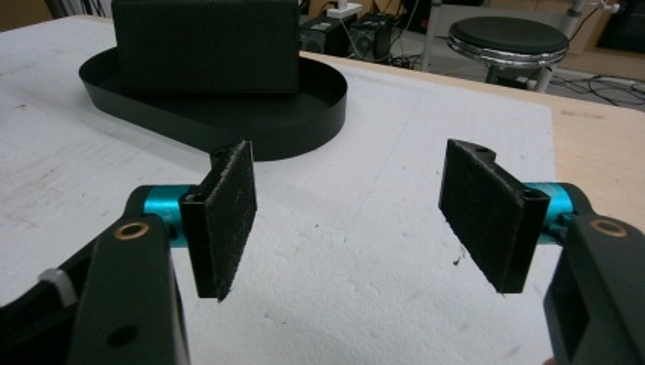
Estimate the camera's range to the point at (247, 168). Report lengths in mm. The point at (247, 168) sits about 105 mm away.
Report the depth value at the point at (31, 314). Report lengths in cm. Its depth is about 6.1 cm.
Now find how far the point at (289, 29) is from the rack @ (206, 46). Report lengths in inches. Straight line: 3.4 in.
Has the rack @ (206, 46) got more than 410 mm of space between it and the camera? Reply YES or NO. NO.
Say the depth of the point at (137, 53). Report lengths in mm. Approximately 334 mm.
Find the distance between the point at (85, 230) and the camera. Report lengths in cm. 20.9 cm.
